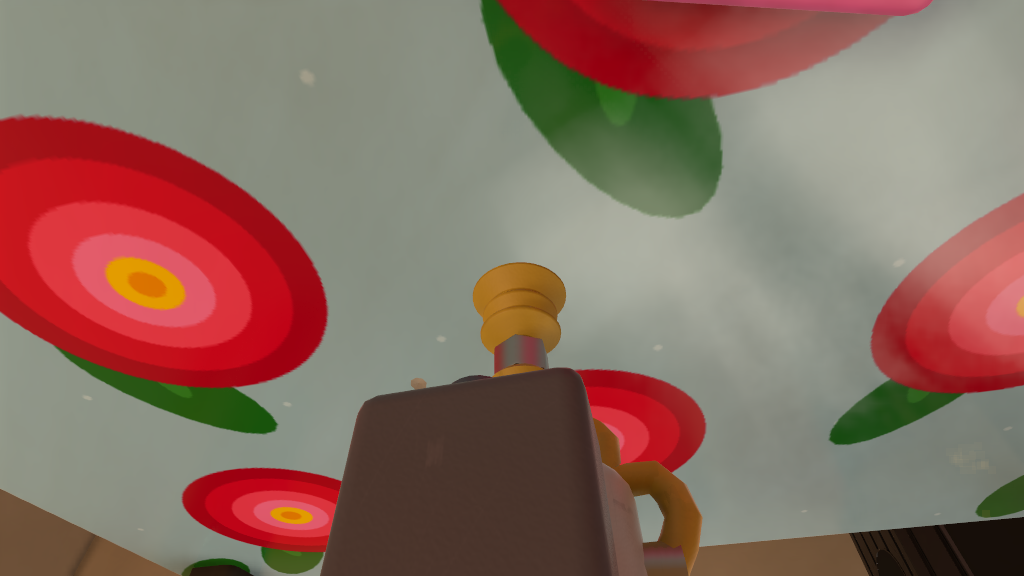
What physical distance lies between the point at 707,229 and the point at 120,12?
0.24 m

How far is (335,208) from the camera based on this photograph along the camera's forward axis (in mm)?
227

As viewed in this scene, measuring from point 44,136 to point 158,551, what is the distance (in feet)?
1.58

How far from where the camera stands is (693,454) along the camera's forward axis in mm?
384

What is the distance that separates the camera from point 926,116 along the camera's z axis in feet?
0.66

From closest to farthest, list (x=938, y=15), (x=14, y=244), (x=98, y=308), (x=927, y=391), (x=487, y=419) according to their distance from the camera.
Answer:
(x=487, y=419) < (x=938, y=15) < (x=14, y=244) < (x=98, y=308) < (x=927, y=391)

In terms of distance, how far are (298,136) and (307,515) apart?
37.8 centimetres

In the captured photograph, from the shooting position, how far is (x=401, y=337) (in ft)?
0.95

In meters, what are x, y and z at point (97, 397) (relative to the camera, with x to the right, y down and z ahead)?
(-0.267, 0.071, 0.326)

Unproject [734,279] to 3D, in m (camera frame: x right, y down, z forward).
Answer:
(0.114, -0.004, 0.259)

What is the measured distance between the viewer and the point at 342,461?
0.39 metres

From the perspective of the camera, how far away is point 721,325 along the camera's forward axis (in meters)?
0.28

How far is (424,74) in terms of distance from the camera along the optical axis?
0.19 meters

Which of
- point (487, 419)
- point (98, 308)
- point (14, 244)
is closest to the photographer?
point (487, 419)

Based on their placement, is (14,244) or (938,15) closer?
(938,15)

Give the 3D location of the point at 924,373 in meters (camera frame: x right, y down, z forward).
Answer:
(0.257, 0.053, 0.316)

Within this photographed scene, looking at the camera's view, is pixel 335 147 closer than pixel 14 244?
Yes

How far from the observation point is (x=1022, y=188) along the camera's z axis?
223mm

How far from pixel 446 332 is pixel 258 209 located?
11.4cm

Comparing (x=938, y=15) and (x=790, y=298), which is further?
(x=790, y=298)

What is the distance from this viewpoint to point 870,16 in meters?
0.17

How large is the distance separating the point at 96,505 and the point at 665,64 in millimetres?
554

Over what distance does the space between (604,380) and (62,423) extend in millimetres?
369
